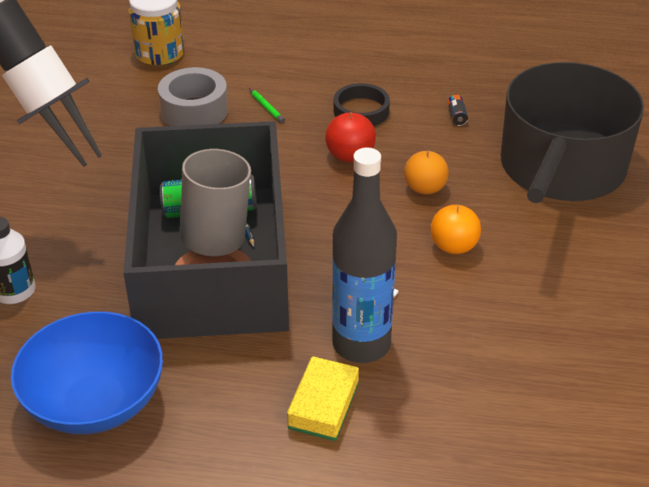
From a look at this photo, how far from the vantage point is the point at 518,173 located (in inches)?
64.60

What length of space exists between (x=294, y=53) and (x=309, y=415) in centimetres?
83.6

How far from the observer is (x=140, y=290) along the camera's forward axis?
1.360 metres

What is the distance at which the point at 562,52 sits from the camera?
75.81 inches

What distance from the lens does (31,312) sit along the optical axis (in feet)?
4.779

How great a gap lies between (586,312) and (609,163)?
0.835ft

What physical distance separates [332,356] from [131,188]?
13.74 inches

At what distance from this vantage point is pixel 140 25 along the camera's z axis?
1841mm

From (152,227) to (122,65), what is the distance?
44.1 cm

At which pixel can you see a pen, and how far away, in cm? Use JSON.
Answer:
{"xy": [268, 106], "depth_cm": 178.9}

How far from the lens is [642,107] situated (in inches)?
63.11

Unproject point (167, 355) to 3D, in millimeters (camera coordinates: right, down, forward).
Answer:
(-200, 142, 1400)

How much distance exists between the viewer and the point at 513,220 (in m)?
1.593

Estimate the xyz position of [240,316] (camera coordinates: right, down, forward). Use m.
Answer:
(-0.108, 0.094, 1.405)

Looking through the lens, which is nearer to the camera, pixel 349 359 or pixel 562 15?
pixel 349 359

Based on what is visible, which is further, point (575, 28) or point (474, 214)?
point (575, 28)

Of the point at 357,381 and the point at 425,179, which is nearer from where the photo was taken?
the point at 357,381

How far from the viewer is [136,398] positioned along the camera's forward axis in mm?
1334
